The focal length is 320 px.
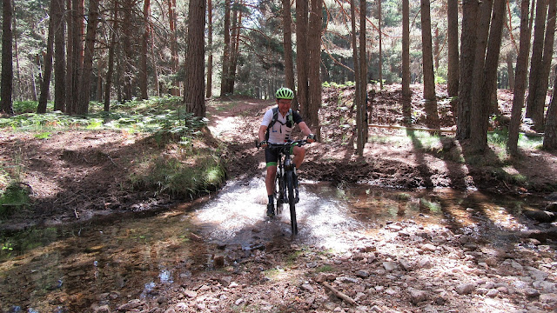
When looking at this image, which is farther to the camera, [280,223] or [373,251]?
[280,223]

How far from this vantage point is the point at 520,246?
4410 millimetres

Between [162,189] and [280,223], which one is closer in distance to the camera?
[280,223]

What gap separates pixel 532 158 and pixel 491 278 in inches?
277

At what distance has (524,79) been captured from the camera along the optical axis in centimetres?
909

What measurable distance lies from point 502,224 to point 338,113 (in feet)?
34.2

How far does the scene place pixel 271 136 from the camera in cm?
568

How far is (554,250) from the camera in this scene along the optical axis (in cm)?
422

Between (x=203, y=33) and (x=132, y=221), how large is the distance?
6236 mm

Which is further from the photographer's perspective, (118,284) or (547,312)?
(118,284)

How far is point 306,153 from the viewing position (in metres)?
11.4

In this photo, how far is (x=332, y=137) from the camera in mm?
12562

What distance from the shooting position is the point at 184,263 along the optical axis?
4047 mm

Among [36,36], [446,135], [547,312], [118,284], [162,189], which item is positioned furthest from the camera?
[36,36]

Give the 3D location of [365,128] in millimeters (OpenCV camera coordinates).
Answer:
(3041, -983, 11281)

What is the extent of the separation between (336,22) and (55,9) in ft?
43.3

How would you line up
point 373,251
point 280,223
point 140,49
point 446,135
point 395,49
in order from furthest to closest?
point 395,49 > point 140,49 > point 446,135 > point 280,223 > point 373,251

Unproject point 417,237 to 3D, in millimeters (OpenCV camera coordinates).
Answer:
(2019, 1183, 4719)

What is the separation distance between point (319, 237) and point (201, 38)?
24.2 feet

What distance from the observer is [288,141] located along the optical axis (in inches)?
220

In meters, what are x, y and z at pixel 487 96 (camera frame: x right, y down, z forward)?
(5.84, -1.69, 9.05)

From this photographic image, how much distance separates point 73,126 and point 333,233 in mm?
8283

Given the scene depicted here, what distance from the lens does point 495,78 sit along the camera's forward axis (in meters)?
10.2
